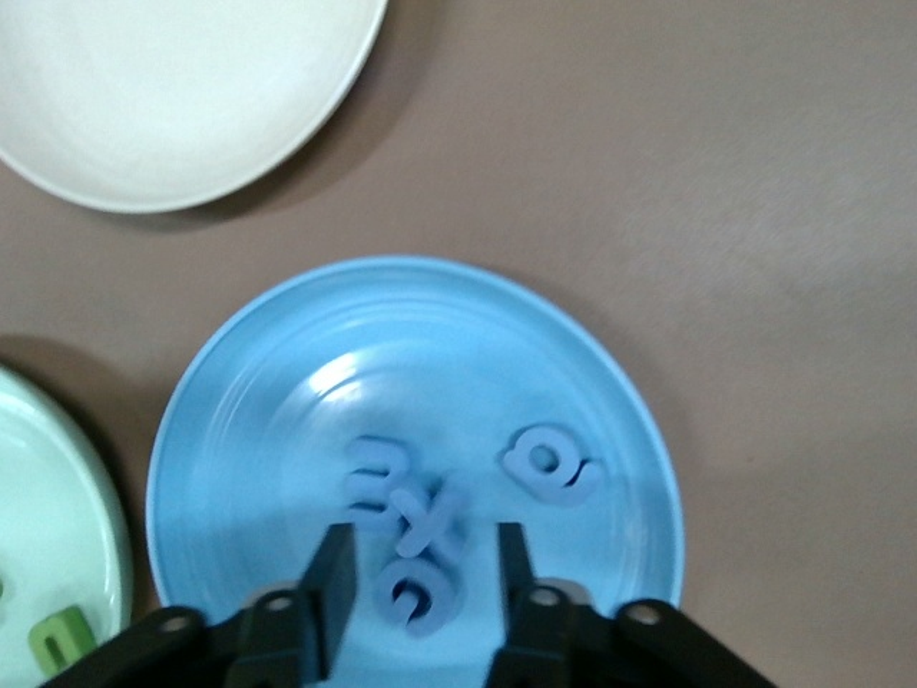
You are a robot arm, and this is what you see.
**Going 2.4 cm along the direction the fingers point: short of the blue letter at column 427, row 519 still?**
Yes

